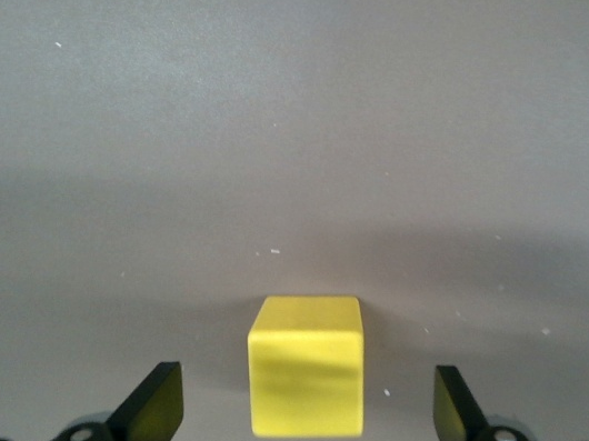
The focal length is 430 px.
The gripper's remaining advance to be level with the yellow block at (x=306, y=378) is 2.2 cm.
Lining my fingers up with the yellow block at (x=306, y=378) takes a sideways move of 0.4 cm to the left.
